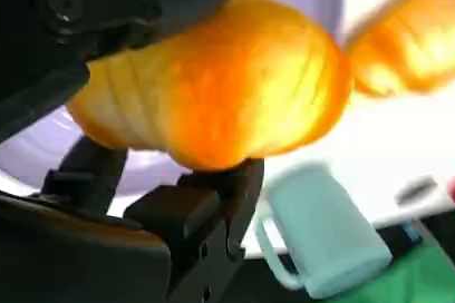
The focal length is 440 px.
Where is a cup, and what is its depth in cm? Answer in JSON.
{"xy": [337, 248], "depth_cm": 37.1}
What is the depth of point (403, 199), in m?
0.582
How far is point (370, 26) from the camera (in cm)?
27.2
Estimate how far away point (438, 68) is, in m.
0.270
